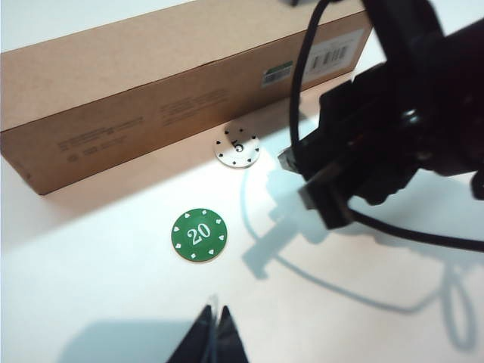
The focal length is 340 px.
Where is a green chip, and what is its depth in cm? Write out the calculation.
Position in the image: (199, 231)
Opposite edges: (172, 235), (226, 235)
Size in the image = 226 - 172 = 54 px
Actual size ≈ 3.7 cm
Distance from the camera = focal length * actual size / size in the image = 340 * 3.7 / 54 = 23.3 cm
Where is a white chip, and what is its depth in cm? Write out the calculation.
Position in the image: (236, 144)
Opposite edges: (218, 134), (256, 160)
Size in the image = sqrt((256 - 218)^2 + (160 - 134)^2) = 46 px
Actual size ≈ 3.8 cm
Distance from the camera = focal length * actual size / size in the image = 340 * 3.8 / 46 = 28.1 cm
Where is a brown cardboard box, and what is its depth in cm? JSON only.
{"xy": [94, 98], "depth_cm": 20.5}
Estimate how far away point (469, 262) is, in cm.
24.9
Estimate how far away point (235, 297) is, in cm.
22.2
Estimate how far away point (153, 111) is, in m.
0.23
